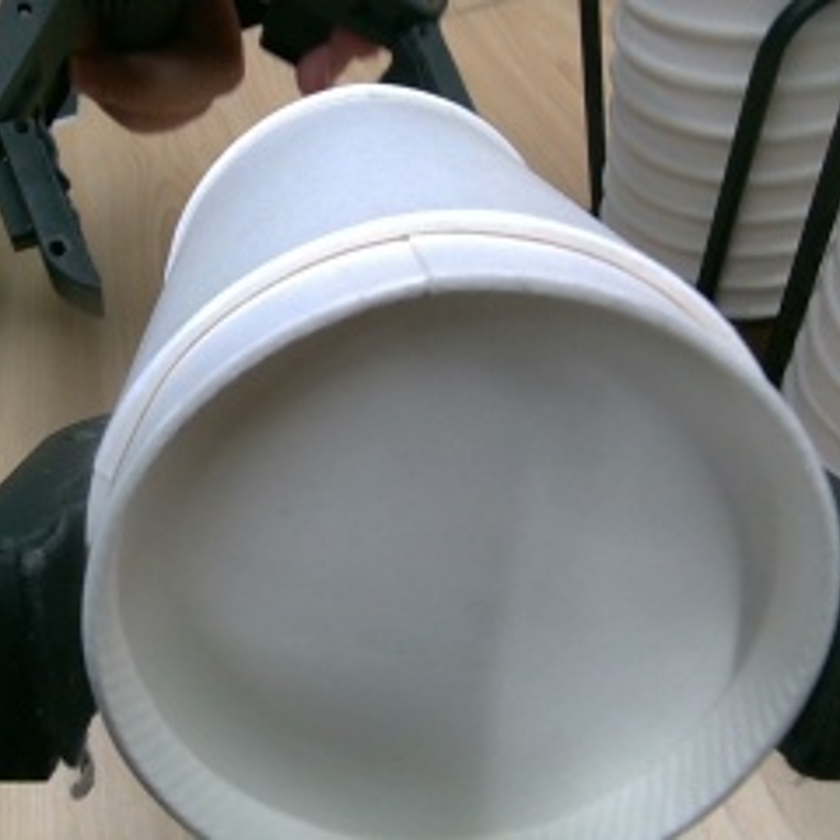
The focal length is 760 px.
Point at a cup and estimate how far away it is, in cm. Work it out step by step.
Position in the image: (439, 579)
Edge pixels: (96, 462), (817, 462)
Size in pixels = 817 - 96 = 721 px
True size: about 6.0 cm
Distance = focal length * true size / size in pixels = 760 * 6.0 / 721 = 6.3 cm
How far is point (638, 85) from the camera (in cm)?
22.3
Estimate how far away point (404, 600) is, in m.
0.068
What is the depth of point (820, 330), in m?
0.195
